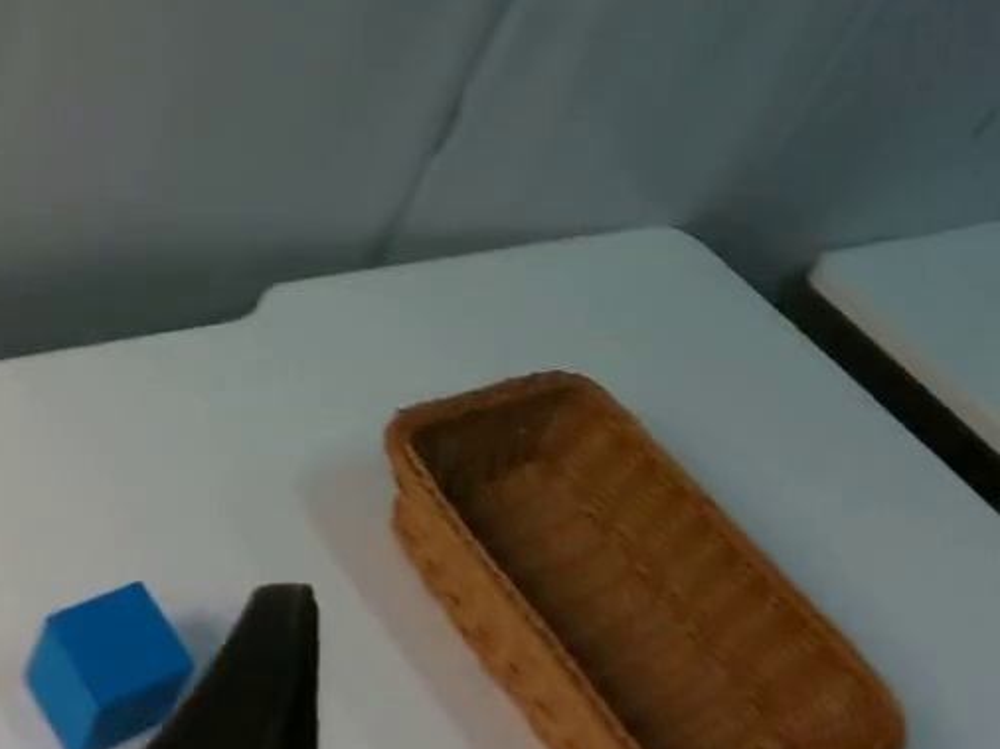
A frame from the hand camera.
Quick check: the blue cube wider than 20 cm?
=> no
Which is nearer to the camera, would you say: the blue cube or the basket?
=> the blue cube
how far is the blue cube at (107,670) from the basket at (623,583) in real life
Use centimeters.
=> 35.0 cm
